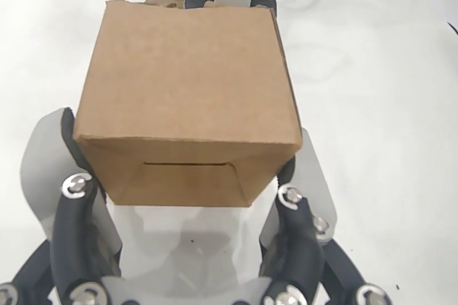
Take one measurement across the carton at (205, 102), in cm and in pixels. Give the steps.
True size ≈ 8.0 cm
Opposite edges: (79, 101), (296, 104)
Size in the image = √((296 - 79)² + (104 - 101)²) = 217 px
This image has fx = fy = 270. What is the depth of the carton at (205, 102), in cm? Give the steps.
Distance = focal length · true size / size in the image = 270 · 8.0 / 217 = 10.0 cm
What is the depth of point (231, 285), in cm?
13.7
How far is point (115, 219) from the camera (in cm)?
15.3
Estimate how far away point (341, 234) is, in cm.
15.4
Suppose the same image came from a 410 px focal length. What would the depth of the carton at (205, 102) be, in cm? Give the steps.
Distance = focal length · true size / size in the image = 410 · 8.0 / 217 = 15.1 cm
